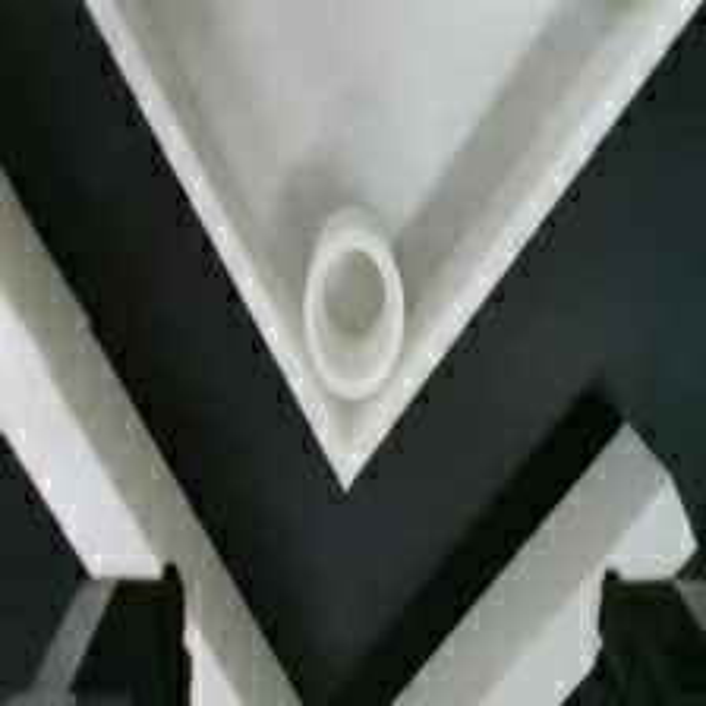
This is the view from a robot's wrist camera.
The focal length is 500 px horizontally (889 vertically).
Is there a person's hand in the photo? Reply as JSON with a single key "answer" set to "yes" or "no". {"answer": "no"}
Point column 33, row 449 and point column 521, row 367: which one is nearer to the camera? point column 33, row 449
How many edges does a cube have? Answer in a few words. Twelve edges
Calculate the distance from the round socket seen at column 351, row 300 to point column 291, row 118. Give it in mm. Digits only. 42
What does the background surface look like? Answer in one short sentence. It is a smooth, very dark surface.
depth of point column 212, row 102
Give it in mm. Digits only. 171
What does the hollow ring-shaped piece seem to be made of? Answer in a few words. White plastic, it seems
